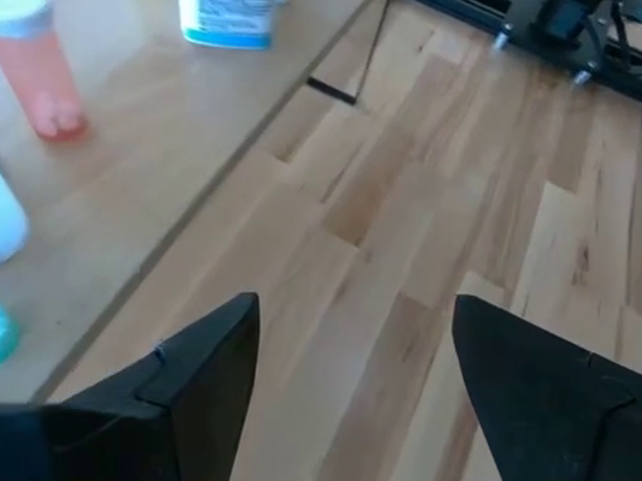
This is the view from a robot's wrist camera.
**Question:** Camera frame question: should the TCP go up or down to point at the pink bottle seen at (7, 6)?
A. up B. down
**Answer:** A

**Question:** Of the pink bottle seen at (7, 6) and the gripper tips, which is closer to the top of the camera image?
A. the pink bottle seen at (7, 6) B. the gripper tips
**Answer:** A

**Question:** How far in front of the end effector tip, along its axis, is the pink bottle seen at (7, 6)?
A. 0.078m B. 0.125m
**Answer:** A

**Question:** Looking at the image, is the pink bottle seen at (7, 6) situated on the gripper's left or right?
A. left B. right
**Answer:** A

